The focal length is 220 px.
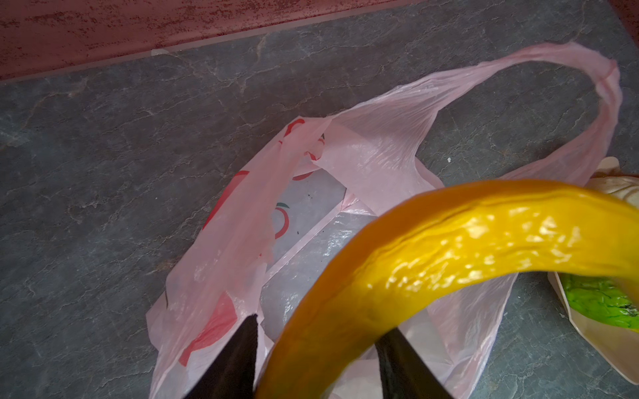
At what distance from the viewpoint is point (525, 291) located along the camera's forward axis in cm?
30.9

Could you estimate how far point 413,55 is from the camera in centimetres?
38.3

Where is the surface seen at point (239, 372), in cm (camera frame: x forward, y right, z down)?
(7.3, -2.5, 5.3)

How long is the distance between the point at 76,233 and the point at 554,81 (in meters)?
0.765

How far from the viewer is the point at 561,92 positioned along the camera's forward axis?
0.386 m

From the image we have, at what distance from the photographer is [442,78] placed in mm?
142

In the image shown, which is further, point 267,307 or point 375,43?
point 375,43

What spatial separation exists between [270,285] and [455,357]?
0.207m

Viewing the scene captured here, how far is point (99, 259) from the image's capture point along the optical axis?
282 mm

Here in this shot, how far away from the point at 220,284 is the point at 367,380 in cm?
20.4

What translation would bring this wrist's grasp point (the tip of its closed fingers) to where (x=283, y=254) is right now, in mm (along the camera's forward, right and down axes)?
(204, -44, 19)

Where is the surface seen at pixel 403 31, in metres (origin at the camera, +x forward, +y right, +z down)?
(0.393, 0.150, -0.272)

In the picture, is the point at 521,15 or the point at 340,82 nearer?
the point at 340,82

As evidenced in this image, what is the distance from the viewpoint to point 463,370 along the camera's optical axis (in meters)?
0.184

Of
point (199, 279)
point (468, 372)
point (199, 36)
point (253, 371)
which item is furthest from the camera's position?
point (199, 36)

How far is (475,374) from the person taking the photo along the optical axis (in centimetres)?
17.7

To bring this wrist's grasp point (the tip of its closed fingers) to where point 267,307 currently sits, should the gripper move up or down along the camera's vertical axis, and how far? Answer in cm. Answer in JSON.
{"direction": "down", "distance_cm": 7.8}

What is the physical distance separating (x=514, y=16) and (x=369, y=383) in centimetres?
61.4

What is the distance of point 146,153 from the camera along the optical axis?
0.316 meters

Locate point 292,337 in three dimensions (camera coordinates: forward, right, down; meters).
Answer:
(0.066, -0.007, 0.039)

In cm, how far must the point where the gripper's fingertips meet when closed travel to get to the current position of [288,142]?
10.8

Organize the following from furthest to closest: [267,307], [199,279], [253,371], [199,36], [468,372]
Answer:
[199,36]
[267,307]
[468,372]
[199,279]
[253,371]

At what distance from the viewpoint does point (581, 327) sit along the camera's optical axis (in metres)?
0.260

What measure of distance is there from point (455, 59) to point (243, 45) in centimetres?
35.7

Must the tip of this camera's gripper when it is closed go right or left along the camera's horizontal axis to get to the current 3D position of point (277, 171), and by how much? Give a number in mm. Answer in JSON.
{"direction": "left", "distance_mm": 26}

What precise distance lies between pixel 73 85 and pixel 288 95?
31.4cm

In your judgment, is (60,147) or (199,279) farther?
(60,147)
